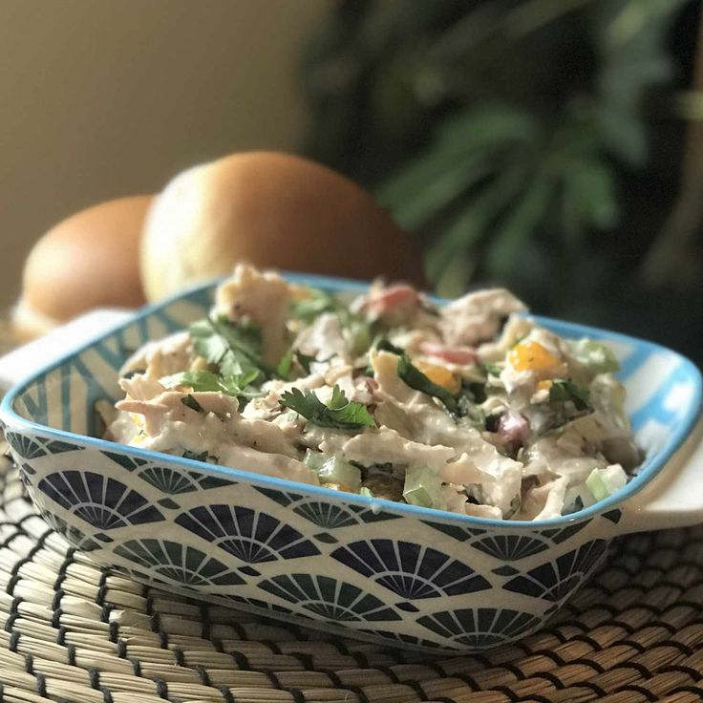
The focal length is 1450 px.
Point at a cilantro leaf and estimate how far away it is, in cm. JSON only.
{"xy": [214, 381], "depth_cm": 38.8}
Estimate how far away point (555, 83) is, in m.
0.777
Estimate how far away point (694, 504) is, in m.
0.354
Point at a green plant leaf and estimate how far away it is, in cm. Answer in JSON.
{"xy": [473, 225], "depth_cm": 76.4}
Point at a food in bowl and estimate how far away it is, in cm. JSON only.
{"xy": [387, 399], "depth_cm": 38.0}
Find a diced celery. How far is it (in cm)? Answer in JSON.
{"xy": [594, 355], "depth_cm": 41.9}
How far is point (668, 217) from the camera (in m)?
0.781
